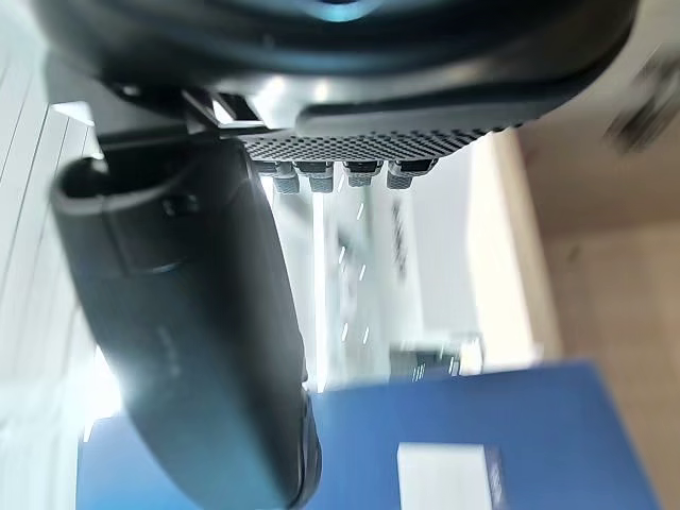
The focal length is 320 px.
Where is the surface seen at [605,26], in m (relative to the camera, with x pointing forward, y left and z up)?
(0.042, -0.034, 0.031)

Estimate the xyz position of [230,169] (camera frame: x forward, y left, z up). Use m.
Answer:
(0.052, 0.019, 0.014)

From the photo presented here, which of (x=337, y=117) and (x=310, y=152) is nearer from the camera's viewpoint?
(x=337, y=117)

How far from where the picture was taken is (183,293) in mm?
50

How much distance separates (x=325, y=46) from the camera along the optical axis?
0.041 metres

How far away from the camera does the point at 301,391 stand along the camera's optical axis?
0.079 m

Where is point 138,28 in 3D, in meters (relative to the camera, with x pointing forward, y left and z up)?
(0.039, 0.025, 0.028)

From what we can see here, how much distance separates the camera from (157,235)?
46 millimetres

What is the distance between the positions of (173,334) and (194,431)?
2.4 centimetres

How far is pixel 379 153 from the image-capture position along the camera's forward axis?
8.9 cm

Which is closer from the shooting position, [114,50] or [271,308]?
[114,50]

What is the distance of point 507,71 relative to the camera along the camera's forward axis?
4.4cm

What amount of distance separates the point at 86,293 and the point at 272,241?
0.102 feet

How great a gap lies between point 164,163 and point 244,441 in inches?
2.17

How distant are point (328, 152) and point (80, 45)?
5.1 centimetres

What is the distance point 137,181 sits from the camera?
4.6 centimetres

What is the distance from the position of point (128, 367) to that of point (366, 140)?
0.211 ft

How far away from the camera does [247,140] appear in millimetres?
70

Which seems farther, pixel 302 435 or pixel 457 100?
pixel 302 435

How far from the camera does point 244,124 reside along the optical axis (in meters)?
0.063

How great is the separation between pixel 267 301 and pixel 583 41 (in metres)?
0.063
